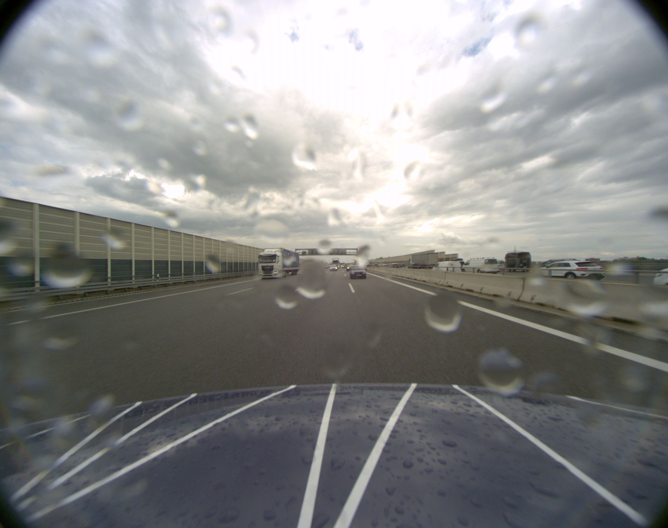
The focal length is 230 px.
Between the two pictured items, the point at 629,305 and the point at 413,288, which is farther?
the point at 413,288

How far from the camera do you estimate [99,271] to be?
16481 mm

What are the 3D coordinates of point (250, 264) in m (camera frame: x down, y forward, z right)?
(-0.33, 44.26, -15.97)

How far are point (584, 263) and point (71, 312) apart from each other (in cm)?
2908

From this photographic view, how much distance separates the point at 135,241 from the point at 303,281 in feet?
47.6

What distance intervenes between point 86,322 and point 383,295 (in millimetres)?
11538

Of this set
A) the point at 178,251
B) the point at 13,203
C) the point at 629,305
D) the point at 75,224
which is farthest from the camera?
the point at 178,251

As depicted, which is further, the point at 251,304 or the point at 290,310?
the point at 251,304

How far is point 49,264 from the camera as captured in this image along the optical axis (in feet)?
45.1

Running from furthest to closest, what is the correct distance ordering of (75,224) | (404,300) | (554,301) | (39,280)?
(75,224) → (39,280) → (404,300) → (554,301)

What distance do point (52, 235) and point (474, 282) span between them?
77.0 ft

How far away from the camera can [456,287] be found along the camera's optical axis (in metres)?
12.2

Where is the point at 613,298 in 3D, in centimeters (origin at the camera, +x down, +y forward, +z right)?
(71, 525, 623)

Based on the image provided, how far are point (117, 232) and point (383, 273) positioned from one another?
91.0ft

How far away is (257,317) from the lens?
7739 mm

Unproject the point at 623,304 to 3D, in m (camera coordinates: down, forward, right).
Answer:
(0.82, 5.05, 6.22)

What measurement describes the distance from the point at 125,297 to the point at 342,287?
1400 cm

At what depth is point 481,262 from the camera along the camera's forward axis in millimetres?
27104

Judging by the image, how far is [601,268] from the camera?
15610 mm

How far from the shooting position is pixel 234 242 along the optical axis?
3714cm

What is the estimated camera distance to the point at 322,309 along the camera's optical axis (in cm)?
878

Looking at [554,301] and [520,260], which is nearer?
[554,301]

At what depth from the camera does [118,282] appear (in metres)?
16.7
